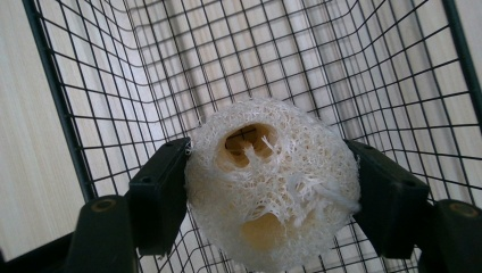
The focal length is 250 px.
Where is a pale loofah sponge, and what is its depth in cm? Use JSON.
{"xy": [272, 168], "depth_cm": 7.8}
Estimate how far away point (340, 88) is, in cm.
16.1
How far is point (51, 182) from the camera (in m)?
0.179
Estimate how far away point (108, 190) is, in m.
0.175
